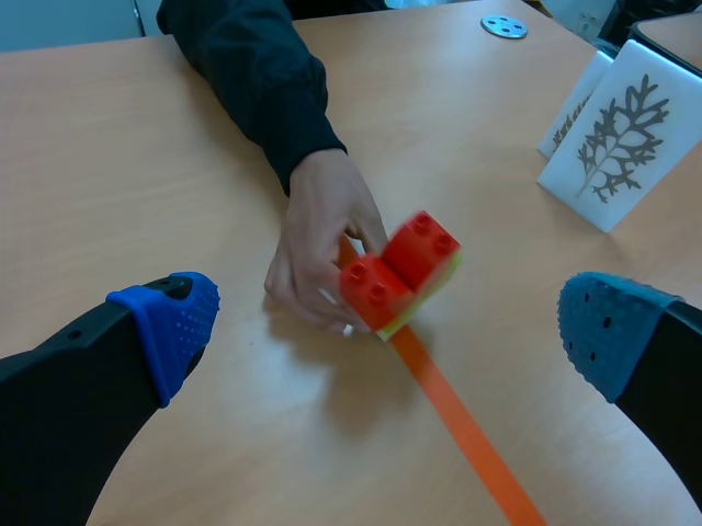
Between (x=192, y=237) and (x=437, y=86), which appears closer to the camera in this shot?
(x=192, y=237)

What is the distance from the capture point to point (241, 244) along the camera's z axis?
1.162 ft

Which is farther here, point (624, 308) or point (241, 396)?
point (241, 396)

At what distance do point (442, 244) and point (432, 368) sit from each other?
12.1cm

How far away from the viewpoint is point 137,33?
3.013 feet

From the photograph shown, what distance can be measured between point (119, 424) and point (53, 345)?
0.065 ft

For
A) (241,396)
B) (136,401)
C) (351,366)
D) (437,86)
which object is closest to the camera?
(136,401)

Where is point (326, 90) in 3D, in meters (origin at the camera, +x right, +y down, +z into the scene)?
(-0.026, -0.167, 0.394)

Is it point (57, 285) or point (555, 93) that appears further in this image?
point (555, 93)

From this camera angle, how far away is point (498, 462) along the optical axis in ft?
0.91

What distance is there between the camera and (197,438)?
263mm

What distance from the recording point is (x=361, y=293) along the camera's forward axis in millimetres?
218

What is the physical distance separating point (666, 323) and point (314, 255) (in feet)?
0.72

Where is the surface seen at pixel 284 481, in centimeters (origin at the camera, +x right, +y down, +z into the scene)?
(-4.2, 12.5, 25.5)

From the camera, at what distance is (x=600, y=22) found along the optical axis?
1.98 metres

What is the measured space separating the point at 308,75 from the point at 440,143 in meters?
0.17

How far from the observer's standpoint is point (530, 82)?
0.58m

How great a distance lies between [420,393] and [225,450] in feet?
0.43

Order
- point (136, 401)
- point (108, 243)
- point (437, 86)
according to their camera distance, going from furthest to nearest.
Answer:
point (437, 86) → point (108, 243) → point (136, 401)

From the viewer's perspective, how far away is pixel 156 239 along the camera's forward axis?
346 millimetres

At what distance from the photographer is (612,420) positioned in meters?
0.31

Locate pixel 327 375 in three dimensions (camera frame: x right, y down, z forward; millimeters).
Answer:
(-19, 71, 298)

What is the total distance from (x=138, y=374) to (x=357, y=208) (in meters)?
0.23
